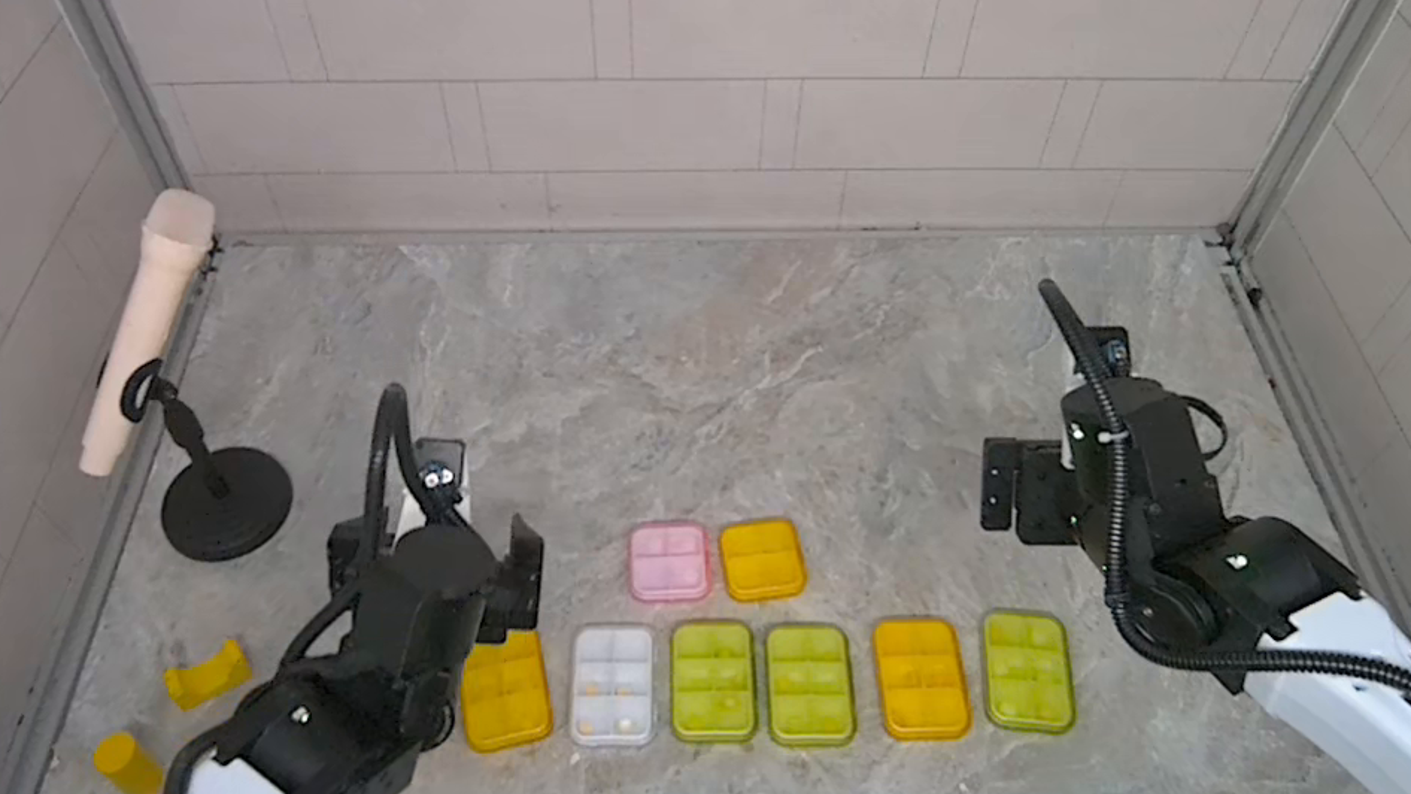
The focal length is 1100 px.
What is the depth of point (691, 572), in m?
0.955
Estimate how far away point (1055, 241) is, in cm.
123.2
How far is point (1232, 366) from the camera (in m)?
1.120
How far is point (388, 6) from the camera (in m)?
1.047
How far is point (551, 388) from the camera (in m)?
1.099
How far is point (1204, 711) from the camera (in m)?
0.886
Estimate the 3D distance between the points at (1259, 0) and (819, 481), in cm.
62.2
